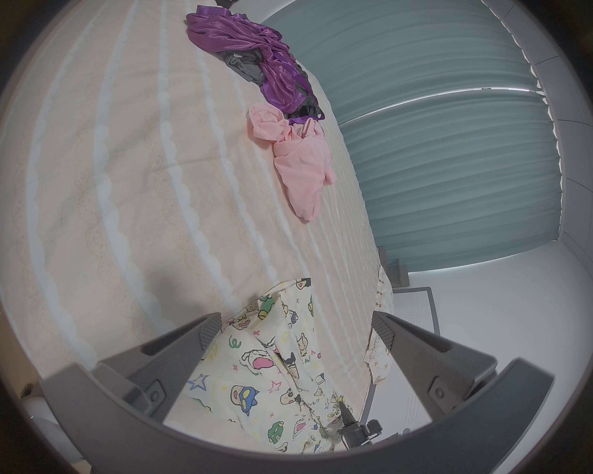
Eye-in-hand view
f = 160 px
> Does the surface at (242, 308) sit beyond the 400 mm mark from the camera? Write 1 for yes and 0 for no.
0
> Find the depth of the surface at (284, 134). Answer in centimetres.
27.6 cm
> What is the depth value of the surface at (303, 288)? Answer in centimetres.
28.4 cm
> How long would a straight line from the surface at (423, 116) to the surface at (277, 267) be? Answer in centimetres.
161.2 cm
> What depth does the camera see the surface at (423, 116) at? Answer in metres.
0.877 m
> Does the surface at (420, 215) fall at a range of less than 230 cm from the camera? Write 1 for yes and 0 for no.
1
